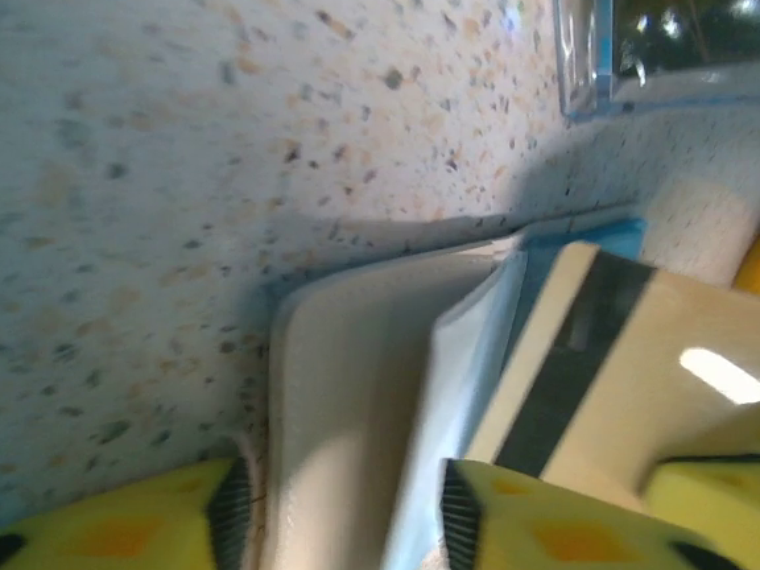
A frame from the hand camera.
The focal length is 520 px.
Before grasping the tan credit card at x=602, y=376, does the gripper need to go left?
nope

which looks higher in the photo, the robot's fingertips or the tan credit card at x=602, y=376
the tan credit card at x=602, y=376

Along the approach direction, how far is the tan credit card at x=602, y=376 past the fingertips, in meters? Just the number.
0.031

